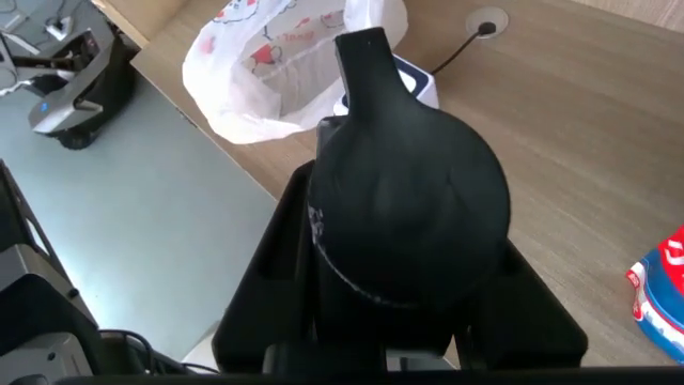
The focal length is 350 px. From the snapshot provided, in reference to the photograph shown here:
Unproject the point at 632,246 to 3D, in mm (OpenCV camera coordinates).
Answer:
(295, 55, 354)

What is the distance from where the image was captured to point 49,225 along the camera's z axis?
1718mm

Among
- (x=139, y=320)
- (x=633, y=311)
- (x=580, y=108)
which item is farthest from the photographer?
(x=139, y=320)

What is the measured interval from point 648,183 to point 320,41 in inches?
19.27

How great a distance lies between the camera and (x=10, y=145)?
2.06m

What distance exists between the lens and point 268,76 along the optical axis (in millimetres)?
587

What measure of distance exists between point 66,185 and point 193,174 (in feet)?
2.57

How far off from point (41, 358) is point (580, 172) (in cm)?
59.5

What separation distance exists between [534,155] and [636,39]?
19.8 cm

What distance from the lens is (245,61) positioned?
596mm

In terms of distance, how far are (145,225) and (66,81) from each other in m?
0.83

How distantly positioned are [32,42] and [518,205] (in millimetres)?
2969

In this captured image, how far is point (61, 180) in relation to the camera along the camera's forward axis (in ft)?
5.97

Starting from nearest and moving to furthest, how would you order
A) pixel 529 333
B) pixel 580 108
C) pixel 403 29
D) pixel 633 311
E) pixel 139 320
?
pixel 529 333 < pixel 633 311 < pixel 580 108 < pixel 403 29 < pixel 139 320

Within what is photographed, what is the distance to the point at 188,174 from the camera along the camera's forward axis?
1600mm

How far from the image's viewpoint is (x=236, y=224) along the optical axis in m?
1.43

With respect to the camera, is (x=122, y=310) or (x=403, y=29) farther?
(x=122, y=310)

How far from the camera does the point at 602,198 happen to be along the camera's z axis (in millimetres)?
378

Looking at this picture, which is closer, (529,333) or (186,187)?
(529,333)

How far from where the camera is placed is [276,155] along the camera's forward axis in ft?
1.74

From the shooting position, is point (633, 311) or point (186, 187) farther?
point (186, 187)

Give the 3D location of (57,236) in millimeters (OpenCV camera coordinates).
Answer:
(-1384, 217, 1674)

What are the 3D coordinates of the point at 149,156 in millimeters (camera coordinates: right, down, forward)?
(-954, -175, 1712)
